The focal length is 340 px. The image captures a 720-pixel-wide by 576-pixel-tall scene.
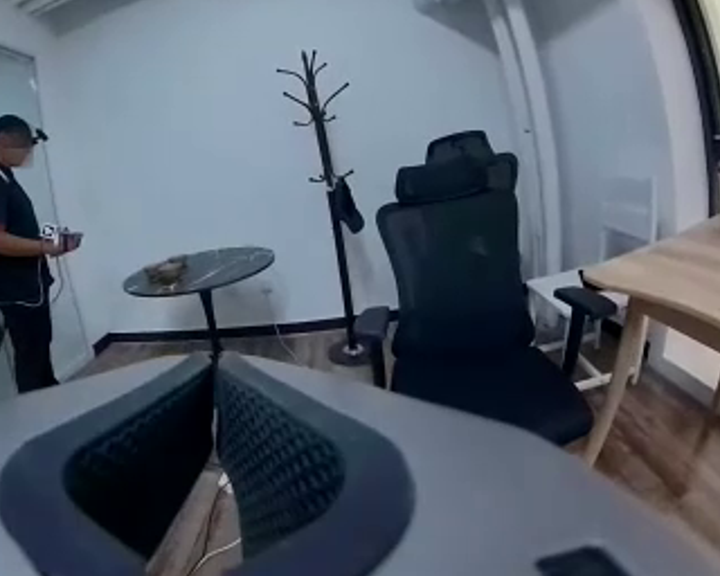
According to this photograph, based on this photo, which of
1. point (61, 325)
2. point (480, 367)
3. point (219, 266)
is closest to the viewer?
point (480, 367)

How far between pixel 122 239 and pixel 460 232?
2143mm

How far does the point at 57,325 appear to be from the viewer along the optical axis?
1.799 metres

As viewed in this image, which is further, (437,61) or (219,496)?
(437,61)

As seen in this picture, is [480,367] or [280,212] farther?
[280,212]

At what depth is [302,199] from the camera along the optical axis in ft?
6.904

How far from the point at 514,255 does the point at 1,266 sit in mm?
1999

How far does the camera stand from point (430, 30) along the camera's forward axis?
186.2 cm

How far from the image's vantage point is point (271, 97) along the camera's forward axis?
1.852 metres

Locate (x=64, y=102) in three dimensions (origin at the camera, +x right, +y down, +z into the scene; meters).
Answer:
(-2.085, -1.290, 1.579)

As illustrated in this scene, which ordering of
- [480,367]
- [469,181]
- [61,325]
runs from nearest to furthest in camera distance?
[480,367] → [469,181] → [61,325]

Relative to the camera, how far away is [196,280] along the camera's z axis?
4.593 ft

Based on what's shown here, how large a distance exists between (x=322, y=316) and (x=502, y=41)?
2.028m

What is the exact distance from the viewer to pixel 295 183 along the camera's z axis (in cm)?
206.2

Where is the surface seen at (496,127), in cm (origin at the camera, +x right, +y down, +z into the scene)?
(93.0, -96.0, 212.6)

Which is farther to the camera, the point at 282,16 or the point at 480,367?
the point at 282,16

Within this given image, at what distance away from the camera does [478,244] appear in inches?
50.95

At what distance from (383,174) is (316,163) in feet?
1.404

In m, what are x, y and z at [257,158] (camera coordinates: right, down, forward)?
(-0.609, -0.801, 1.970)

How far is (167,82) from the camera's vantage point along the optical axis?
1698 mm

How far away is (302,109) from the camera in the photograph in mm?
1907

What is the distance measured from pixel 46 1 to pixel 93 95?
31.35 inches

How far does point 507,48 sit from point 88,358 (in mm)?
3499
